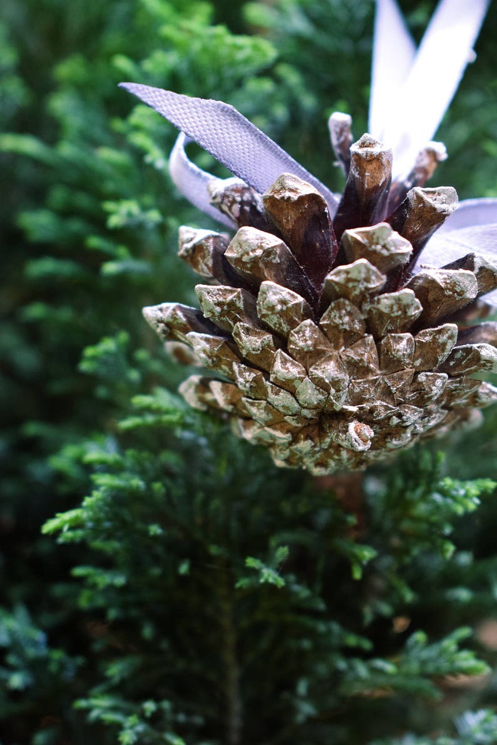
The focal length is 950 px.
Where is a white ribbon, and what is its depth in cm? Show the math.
Position in the image: (228, 138)
Opposite edges: (121, 82), (337, 203)
Size in the image = √((337 − 121)² + (203 − 82)²) = 248 px
True size ≈ 4.2 cm
Depth = focal length × true size ÷ size in the image = 950 × 4.2 ÷ 248 = 16.1 cm
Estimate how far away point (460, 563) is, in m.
0.208
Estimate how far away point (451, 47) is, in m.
0.189
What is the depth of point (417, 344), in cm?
15.1
